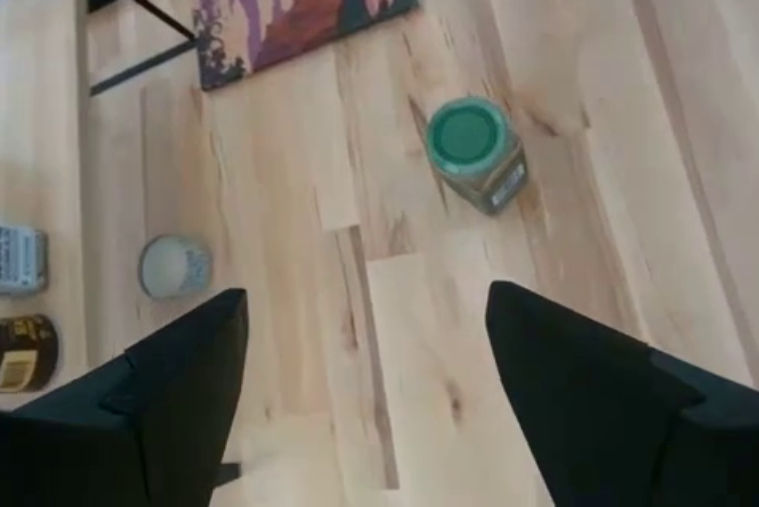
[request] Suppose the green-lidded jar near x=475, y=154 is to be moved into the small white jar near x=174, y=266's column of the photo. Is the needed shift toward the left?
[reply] yes
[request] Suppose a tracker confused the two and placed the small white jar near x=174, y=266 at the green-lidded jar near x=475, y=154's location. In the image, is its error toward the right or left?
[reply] right
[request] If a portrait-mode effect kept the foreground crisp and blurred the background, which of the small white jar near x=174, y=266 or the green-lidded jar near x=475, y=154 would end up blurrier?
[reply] the small white jar
